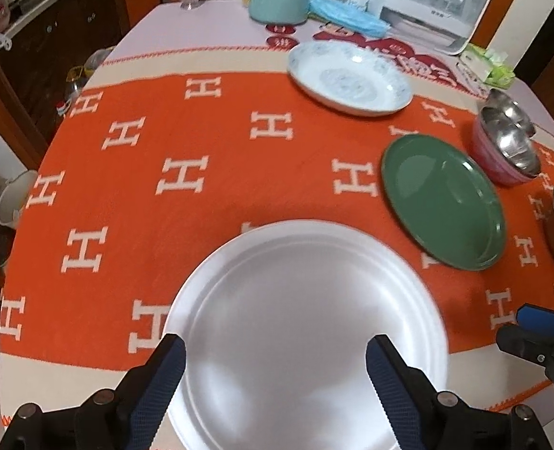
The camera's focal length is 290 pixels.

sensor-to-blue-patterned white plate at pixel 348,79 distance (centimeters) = 38
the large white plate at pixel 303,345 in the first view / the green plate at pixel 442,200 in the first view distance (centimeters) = 23
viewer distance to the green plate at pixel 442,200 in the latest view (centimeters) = 29
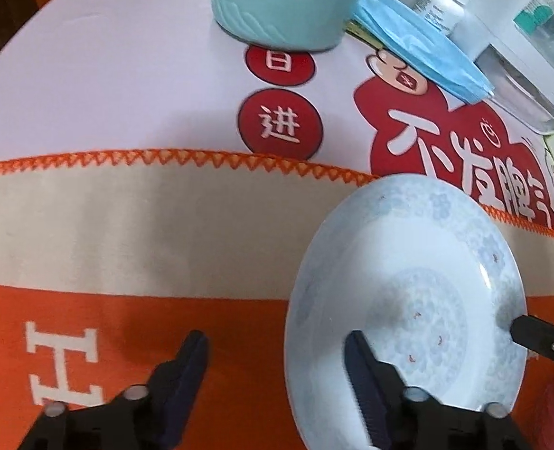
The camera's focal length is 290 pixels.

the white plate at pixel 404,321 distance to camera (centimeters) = 14
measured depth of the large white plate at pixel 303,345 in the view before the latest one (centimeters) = 21
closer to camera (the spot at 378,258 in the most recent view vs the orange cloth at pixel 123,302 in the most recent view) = orange cloth at pixel 123,302 in the most recent view
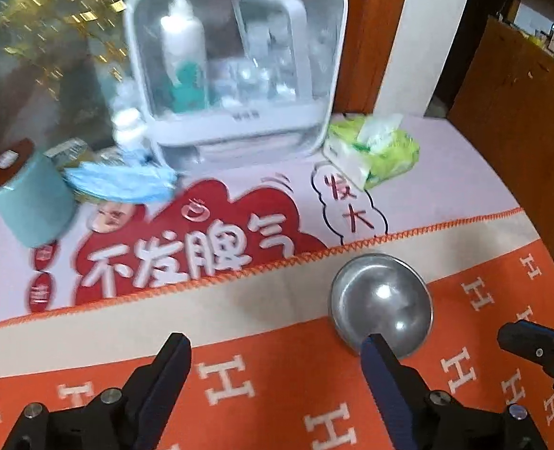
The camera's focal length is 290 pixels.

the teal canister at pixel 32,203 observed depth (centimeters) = 28
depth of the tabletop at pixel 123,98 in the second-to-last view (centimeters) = 16
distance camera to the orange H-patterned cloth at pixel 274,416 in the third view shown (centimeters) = 23
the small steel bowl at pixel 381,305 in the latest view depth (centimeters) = 28
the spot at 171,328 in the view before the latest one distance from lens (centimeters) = 12
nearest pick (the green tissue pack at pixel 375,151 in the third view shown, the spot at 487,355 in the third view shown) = spot at 487,355 in the third view shown
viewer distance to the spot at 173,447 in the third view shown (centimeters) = 20
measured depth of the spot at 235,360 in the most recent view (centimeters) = 27
